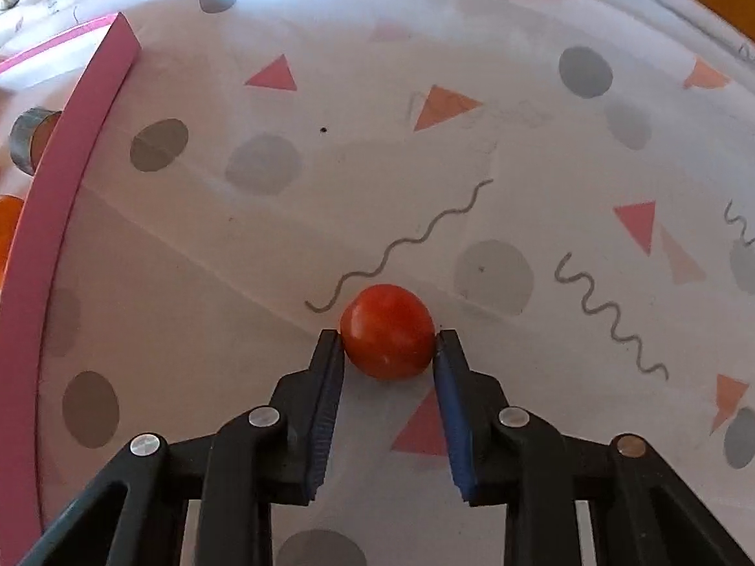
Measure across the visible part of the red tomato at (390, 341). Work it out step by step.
True size ≈ 3.0 cm
Edge pixels: (374, 285), (402, 379)
Size in pixels = √((402 − 374)² + (379 − 285)²) = 98 px
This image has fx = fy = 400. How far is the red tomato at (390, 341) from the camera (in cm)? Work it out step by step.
Distance = focal length × true size / size in pixels = 400 × 3.0 / 98 = 12.2 cm
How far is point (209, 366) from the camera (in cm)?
12.5
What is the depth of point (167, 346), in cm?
12.7
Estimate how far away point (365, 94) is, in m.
0.177
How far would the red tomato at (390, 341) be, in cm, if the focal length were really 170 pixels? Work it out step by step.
Distance = focal length × true size / size in pixels = 170 × 3.0 / 98 = 5.2 cm
